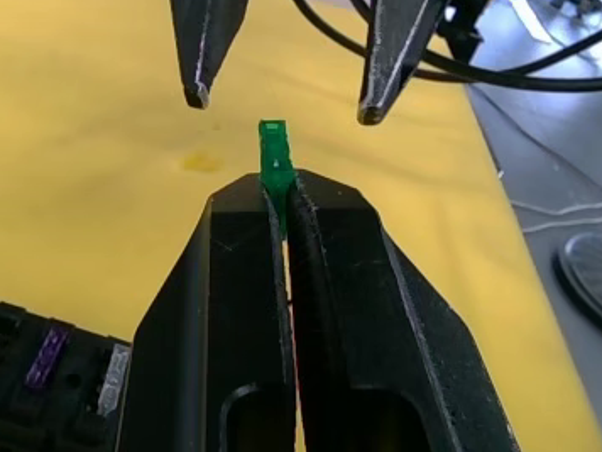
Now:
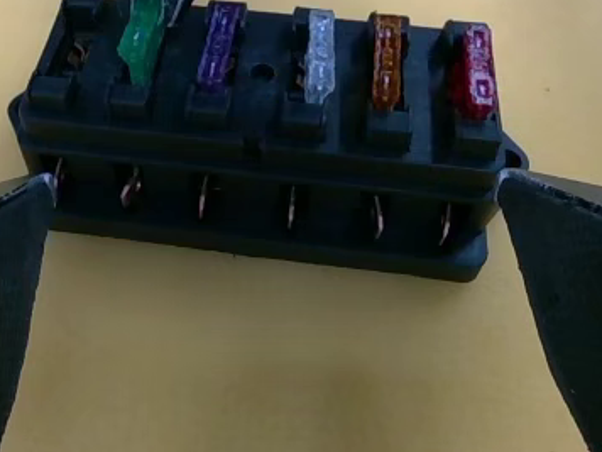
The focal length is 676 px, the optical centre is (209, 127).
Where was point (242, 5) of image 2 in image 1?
[71, 327]
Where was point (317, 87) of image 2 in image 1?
[104, 404]
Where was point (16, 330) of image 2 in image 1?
on the gripper
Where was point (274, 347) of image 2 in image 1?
out of view
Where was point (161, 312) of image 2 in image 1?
out of view
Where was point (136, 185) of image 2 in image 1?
out of view
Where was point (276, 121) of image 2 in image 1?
[72, 421]
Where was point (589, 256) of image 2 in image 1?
on the gripper
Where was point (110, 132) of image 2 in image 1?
out of view
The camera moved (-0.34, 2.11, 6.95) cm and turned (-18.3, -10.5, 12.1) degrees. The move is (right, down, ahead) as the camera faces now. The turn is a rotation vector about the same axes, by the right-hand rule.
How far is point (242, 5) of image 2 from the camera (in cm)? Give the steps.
In image 1: (71, 327)
Lens distortion: small
Corrected for the turn = (71, 327) rotated by (18.3, 10.5, -12.1) degrees = (220, 115)
Parallax in y = 115 - 5 = 110 px
Pixels from centre = 115 - 127 = -12 px
Depth = (focal length * move down - pixels from centre * move ahead) / parallax = (676 * 2.11 - (-12) * 6.95) / 110 = (1426.36 - (-83.4)) / 110 = 1509.76 / 110 = 13.7 cm
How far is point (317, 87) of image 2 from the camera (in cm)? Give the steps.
In image 1: (104, 404)
Lens distortion: small
Corrected for the turn = (104, 404) rotated by (18.3, 10.5, -12.1) degrees = (266, 176)
Parallax in y = 176 - 87 = 89 px
Pixels from centre = 176 - 127 = 49 px
Depth = (focal length * move down - pixels from centre * move ahead) / parallax = (676 * 2.11 - 49 * 6.95) / 89 = (1426.36 - 340.55) / 89 = 1085.81 / 89 = 12.2 cm
